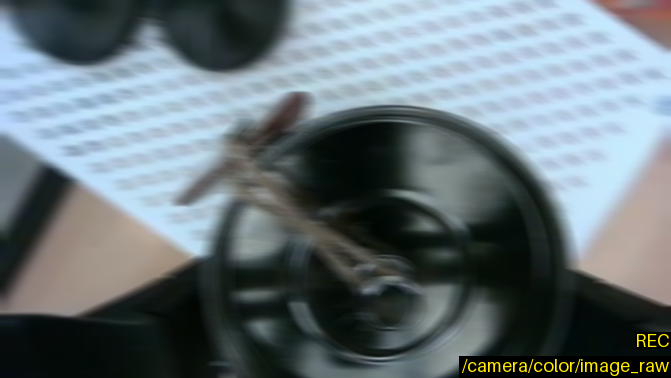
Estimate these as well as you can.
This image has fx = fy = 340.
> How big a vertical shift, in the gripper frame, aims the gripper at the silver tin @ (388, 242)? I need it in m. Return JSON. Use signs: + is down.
{"down_m": -0.014}
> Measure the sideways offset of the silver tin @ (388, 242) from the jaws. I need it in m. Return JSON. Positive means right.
{"right_m": 0.003}
